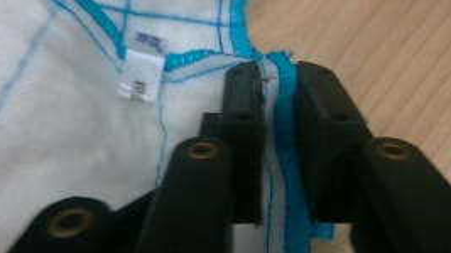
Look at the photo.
**Question:** To drag the cloth near (16, 134) toward the middle of the image, which side of it do you hold, left or right?
**Answer:** right

**Question:** Suppose a camera move to centre the cloth near (16, 134) is too small. Which side of centre will the cloth near (16, 134) still be on, left or right?
**Answer:** left

**Question:** Between the small white tag near (142, 66) and the image centre, which has the larger pixel x-coordinate, the centre or the object?
**Answer:** the centre

